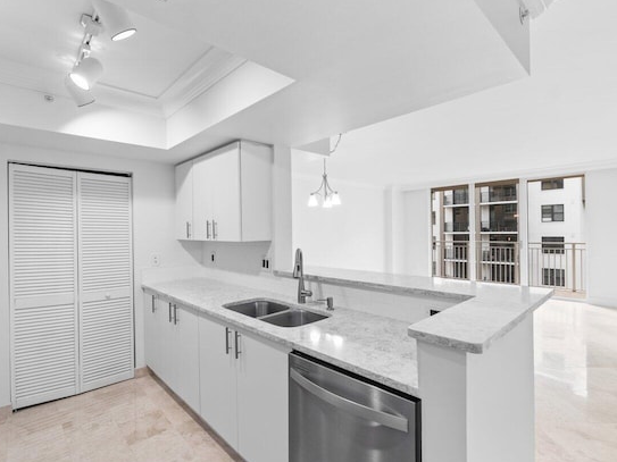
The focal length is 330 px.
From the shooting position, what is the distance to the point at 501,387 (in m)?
1.27

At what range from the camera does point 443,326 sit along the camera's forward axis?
3.73ft

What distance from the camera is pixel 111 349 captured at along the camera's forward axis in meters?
3.10

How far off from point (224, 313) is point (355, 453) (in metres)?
1.14

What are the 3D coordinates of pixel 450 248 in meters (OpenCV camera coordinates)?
(3.59, 0.43, 8.62)

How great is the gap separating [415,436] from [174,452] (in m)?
1.78

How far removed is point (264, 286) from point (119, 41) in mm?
2087

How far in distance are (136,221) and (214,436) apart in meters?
2.14

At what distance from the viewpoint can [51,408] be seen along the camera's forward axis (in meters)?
2.67

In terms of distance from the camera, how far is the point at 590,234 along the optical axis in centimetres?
637

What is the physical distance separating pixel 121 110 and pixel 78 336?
2.04m

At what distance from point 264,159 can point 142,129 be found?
1.06m

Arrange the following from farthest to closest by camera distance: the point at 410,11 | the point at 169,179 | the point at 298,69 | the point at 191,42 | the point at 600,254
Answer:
1. the point at 600,254
2. the point at 169,179
3. the point at 191,42
4. the point at 298,69
5. the point at 410,11

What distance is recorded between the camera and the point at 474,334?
105cm

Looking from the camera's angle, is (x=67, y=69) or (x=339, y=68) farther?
(x=67, y=69)

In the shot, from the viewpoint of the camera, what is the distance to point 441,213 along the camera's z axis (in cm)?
873

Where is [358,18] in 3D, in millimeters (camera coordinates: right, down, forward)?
(179, -773, 1210)

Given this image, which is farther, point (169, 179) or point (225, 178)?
point (169, 179)

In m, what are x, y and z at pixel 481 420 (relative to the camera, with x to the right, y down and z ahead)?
(0.55, 0.61, 1.11)

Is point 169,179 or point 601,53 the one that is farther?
point 169,179

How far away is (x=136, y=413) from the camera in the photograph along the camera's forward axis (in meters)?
2.60

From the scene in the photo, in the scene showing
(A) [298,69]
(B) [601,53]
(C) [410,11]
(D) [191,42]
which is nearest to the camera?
(C) [410,11]

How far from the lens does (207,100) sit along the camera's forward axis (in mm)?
2314
